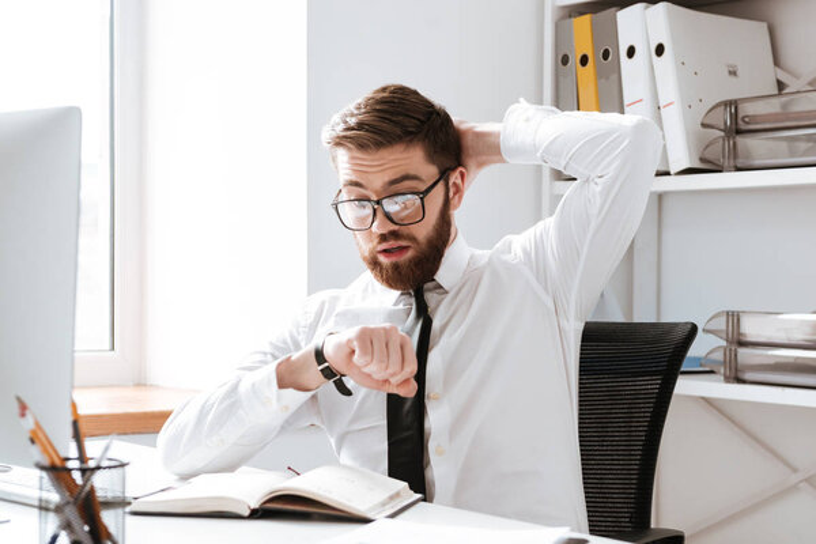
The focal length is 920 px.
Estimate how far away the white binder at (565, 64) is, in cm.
210.9
